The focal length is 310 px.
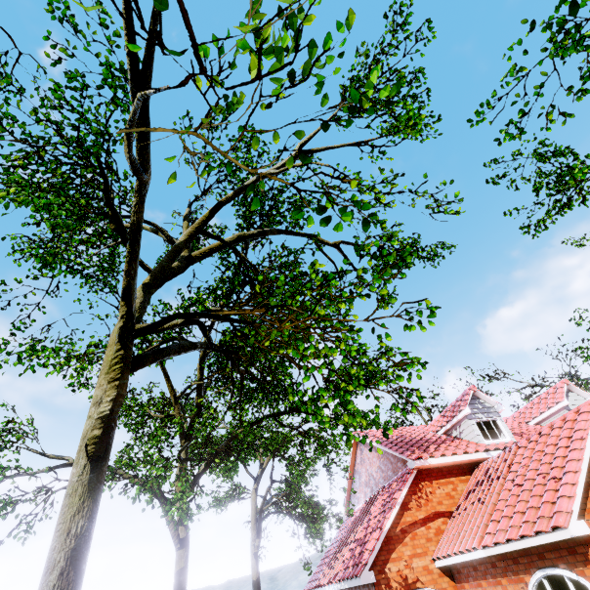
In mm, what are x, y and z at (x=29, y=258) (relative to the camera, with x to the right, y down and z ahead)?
(-7706, -1066, 9038)

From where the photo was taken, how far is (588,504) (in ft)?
24.6

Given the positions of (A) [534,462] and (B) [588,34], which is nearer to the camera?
(B) [588,34]

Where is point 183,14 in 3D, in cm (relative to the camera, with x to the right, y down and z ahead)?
(-51, -128, 141)

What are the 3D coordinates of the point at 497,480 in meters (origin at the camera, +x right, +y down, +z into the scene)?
(7.08, 6.47, 11.04)

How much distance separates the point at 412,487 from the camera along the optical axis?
1278 centimetres

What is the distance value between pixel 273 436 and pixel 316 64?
59.1 feet

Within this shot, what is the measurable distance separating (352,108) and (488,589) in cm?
1351

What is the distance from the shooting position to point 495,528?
29.9ft

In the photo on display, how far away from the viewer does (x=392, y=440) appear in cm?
1604

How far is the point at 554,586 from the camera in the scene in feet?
36.8

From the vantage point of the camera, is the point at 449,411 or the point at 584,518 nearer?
the point at 584,518

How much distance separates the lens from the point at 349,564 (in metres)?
12.0

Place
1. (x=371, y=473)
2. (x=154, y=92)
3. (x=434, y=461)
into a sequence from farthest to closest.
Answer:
1. (x=371, y=473)
2. (x=434, y=461)
3. (x=154, y=92)

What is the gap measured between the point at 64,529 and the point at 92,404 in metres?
1.74

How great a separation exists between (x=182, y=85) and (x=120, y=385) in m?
4.64

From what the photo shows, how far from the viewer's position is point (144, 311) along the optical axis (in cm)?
683

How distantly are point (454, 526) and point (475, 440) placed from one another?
458cm

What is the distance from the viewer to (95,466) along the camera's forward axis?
189 inches

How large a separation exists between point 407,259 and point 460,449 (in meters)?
12.6

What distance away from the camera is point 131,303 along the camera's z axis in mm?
5344

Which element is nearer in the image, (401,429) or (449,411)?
(449,411)

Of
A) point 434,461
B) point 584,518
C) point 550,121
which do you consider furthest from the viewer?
point 434,461
